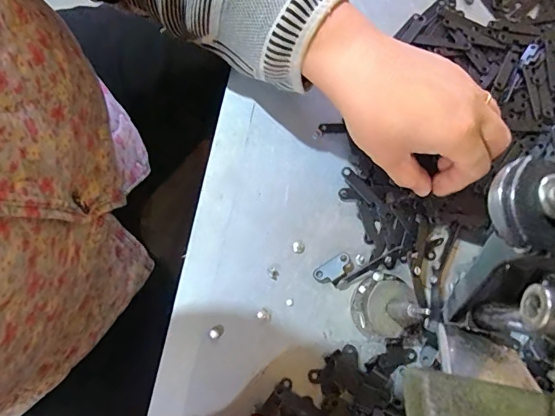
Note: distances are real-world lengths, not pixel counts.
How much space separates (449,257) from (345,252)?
0.082 meters

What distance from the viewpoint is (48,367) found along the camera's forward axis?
381 millimetres

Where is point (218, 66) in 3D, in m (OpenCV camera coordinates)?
(-0.063, -0.150, 0.461)

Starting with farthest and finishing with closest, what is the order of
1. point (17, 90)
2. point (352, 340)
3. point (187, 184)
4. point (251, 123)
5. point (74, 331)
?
point (187, 184) > point (74, 331) > point (251, 123) > point (352, 340) > point (17, 90)

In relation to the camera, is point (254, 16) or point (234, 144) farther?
point (234, 144)

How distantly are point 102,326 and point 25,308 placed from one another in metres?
0.154

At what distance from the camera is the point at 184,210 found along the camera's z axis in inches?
24.81

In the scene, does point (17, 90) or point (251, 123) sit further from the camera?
point (251, 123)

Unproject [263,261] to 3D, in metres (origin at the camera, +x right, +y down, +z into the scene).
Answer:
(-0.010, 0.040, 0.322)

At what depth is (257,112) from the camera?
1.135 ft

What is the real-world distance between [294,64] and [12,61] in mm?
160

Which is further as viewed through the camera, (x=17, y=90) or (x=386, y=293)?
(x=386, y=293)

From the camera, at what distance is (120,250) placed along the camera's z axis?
418 millimetres

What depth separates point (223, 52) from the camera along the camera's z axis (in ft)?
1.030

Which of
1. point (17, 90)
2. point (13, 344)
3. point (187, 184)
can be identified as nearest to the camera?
point (17, 90)

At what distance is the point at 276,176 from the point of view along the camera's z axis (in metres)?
0.337

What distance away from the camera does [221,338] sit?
1.017 ft

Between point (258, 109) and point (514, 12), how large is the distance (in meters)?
0.240

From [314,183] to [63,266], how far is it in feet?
0.614

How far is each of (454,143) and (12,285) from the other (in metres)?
0.269

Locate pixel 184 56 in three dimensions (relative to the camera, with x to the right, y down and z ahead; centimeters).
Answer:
(-9.9, -16.1, 46.6)

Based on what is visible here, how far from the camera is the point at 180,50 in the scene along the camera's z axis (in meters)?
0.463

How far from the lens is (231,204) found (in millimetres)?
332
